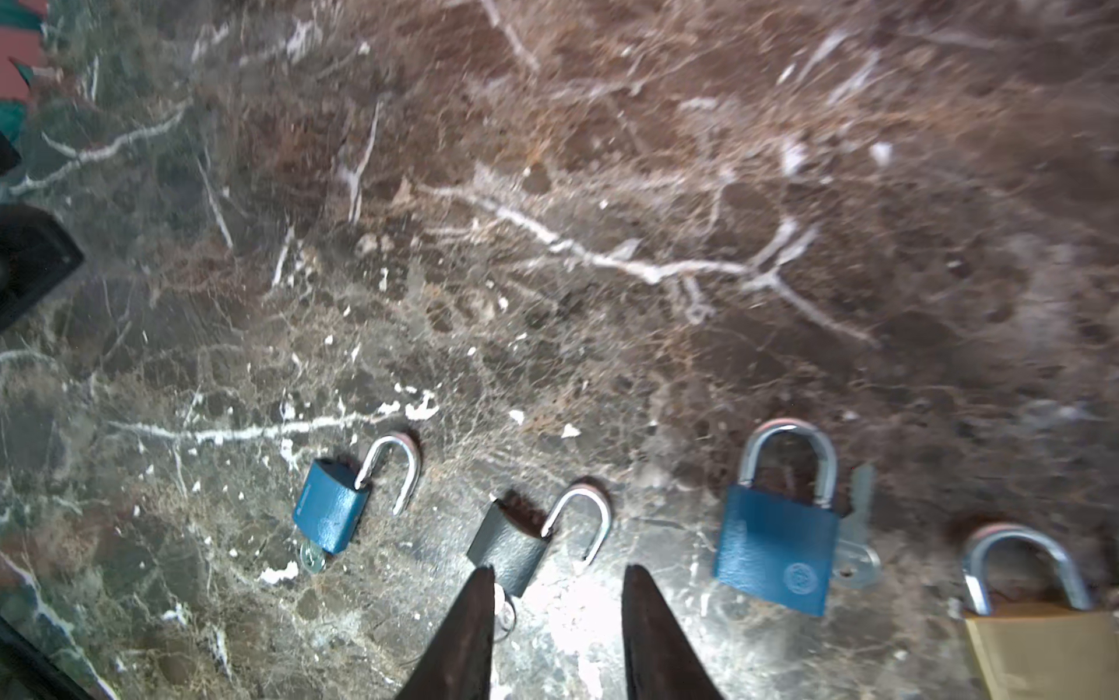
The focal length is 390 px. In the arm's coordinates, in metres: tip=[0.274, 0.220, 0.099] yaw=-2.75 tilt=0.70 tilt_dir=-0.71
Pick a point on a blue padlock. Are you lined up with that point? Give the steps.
Blue padlock: pixel (778, 538)
Spot straight below the gripper: (618, 511)
Gap right in the image ~ 0.061 m
Gap up in the image ~ -0.002 m
Image right, in the arm's axes = (cos(yaw), sin(yaw)) = (cos(-2.75), sin(-2.75)) = (-0.924, -0.382)
Image up, in the arm's axes = (-sin(yaw), cos(yaw)) = (0.382, -0.924)
Move = gap right * image right + gap up * image up = 0.061 * (-0.924, -0.382) + (-0.002) * (0.382, -0.924) = (-0.057, -0.021) m
Goal = tip + move = (0.274, 0.220) + (-0.057, -0.021) = (0.217, 0.199) m
Length of the move = sqrt((-0.057)**2 + (-0.021)**2) = 0.061 m
Lined up (within 0.02 m)? 0.061 >= 0.02, so no
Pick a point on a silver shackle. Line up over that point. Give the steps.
Silver shackle: pixel (992, 533)
Spot straight below the gripper: (618, 511)
Gap right in the image ~ 0.124 m
Gap up in the image ~ 0.003 m
Image right, in the arm's axes = (cos(yaw), sin(yaw)) = (cos(-2.75), sin(-2.75)) = (-0.924, -0.382)
Image up, in the arm's axes = (-sin(yaw), cos(yaw)) = (0.382, -0.924)
Move = gap right * image right + gap up * image up = 0.124 * (-0.924, -0.382) + 0.003 * (0.382, -0.924) = (-0.113, -0.050) m
Goal = tip + move = (0.274, 0.220) + (-0.113, -0.050) = (0.161, 0.170) m
Length of the move = sqrt((-0.113)**2 + (-0.050)**2) = 0.124 m
Lined up to begin with (within 0.02 m)? 0.124 >= 0.02, so no
